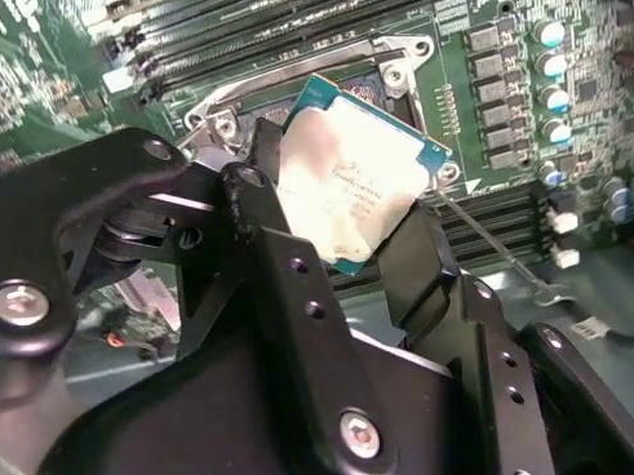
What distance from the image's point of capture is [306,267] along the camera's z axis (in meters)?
0.088

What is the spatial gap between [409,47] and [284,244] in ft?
0.432

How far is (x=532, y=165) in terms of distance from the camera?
0.728 ft

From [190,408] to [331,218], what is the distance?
8.9 cm

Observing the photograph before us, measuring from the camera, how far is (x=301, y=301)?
79 mm

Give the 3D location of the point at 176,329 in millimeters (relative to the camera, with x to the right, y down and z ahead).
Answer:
(-77, 51, 282)

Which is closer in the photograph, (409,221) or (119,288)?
(409,221)

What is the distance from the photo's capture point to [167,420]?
6.0 cm

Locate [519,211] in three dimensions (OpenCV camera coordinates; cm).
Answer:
(9.1, -1.2, 23.1)

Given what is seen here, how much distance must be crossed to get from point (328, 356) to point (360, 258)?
0.285ft

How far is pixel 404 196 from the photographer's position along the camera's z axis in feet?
0.483

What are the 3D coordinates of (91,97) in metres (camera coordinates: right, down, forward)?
(-0.093, -0.058, 0.205)

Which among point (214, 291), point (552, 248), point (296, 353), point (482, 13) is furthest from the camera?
point (552, 248)

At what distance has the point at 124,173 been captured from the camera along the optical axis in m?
0.092

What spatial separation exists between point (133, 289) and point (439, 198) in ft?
0.519

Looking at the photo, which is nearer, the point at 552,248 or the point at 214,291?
the point at 214,291

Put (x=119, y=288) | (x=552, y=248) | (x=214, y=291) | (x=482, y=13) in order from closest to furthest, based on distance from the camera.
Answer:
(x=214, y=291) → (x=482, y=13) → (x=552, y=248) → (x=119, y=288)

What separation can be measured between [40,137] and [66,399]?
0.187 metres

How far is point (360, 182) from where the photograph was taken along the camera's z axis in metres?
0.143

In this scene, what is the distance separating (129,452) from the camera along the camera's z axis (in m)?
0.055

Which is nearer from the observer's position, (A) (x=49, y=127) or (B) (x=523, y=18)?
(B) (x=523, y=18)

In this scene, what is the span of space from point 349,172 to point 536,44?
10.5 cm

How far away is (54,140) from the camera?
0.710 feet
